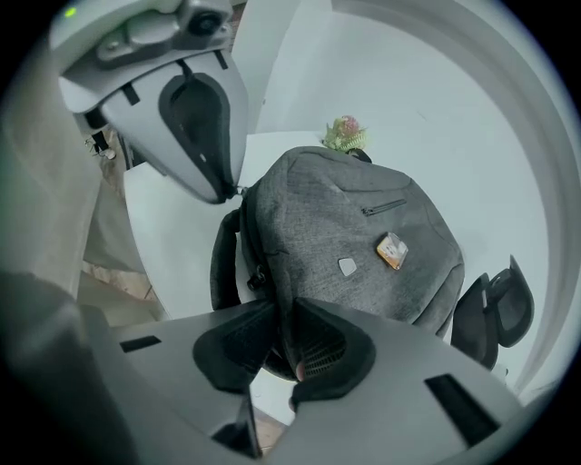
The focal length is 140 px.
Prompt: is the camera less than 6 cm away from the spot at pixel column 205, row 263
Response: no

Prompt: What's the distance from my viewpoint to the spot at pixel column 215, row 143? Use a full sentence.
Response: The estimated depth of the spot at pixel column 215, row 143 from the camera is 8.0 cm.

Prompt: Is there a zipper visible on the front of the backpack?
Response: Yes, there is.

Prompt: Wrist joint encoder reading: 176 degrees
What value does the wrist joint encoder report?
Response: 176 degrees.

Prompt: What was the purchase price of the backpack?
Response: The price of the backpack cannot be determined from the photo.

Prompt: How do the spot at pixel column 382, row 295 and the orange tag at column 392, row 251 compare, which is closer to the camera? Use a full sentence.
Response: Between the orange tag at column 392, row 251 and the spot at pixel column 382, row 295, the nearer to the camera turns out to be the spot at pixel column 382, row 295.

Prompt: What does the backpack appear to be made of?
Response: The backpack appears to be made of woven fabric.

